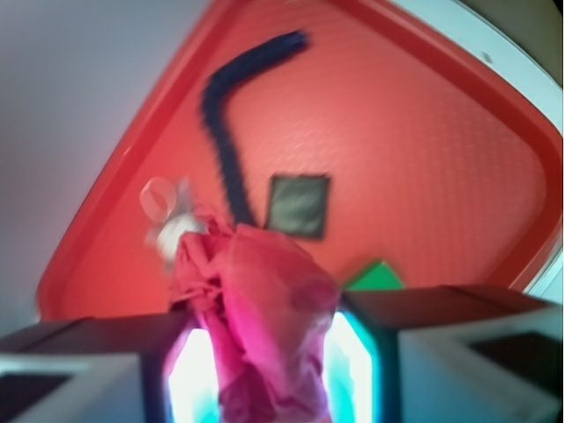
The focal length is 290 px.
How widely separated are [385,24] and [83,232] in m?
0.302

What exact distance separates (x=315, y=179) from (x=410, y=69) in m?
0.106

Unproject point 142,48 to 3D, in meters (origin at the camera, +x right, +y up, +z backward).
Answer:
(-0.096, 0.129, -0.215)

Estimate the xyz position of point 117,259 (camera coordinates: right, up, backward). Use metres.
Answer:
(-0.138, -0.040, -0.262)

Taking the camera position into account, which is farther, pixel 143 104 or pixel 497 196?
pixel 143 104

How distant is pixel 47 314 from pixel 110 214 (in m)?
0.136

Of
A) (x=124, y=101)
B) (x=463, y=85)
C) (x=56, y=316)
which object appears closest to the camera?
(x=463, y=85)

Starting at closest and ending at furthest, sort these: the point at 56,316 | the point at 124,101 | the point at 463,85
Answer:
the point at 463,85 → the point at 124,101 → the point at 56,316

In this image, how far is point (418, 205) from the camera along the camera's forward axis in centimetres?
20.9

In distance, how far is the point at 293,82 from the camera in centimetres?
21.8

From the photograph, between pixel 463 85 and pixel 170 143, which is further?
pixel 170 143

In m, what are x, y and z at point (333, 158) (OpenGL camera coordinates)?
(0.049, 0.043, -0.218)

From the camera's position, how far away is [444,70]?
0.632 feet

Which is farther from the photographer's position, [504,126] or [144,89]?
[144,89]

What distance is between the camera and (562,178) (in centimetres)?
17.7

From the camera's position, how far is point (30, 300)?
11.17 inches

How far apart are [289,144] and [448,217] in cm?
12.8

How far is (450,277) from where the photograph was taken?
8.25 inches

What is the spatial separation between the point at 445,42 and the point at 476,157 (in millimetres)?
82

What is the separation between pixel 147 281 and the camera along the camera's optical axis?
0.847 feet

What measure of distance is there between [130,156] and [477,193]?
0.273 m

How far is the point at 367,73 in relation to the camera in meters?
0.208

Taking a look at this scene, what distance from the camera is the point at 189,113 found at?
0.237 meters
